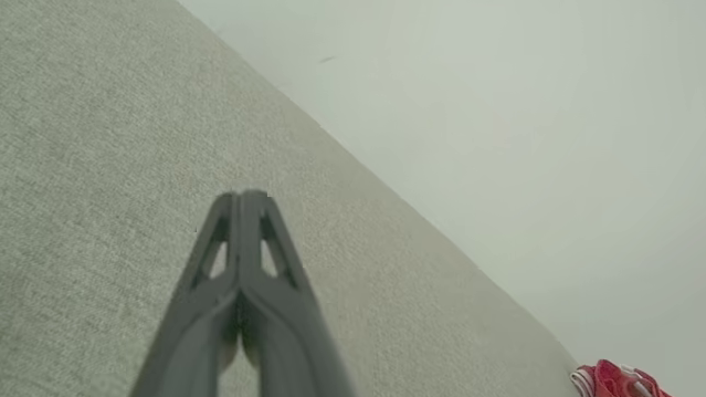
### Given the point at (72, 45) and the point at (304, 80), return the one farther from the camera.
The point at (304, 80)

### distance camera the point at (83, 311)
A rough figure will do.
Roughly 0.16m

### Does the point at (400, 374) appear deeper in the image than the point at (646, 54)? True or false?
False

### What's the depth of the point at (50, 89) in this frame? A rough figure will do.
Roughly 0.19m

